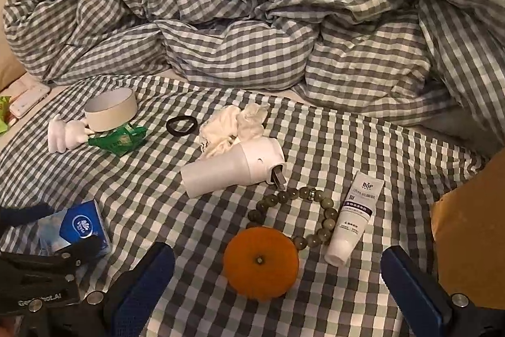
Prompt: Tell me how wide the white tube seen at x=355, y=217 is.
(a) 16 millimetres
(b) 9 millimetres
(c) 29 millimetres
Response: (c) 29 millimetres

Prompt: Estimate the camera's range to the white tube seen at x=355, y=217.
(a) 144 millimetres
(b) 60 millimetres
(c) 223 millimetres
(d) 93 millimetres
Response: (c) 223 millimetres

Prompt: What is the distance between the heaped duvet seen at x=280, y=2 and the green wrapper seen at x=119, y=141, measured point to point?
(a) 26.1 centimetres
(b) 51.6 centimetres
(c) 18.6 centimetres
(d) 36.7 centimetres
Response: (a) 26.1 centimetres

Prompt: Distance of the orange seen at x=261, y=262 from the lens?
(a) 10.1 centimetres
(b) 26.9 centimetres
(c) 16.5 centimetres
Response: (c) 16.5 centimetres

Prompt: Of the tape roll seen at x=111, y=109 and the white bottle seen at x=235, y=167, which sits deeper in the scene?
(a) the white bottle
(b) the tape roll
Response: (b) the tape roll

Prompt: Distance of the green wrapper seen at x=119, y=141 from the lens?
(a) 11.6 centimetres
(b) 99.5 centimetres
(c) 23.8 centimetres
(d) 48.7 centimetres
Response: (c) 23.8 centimetres

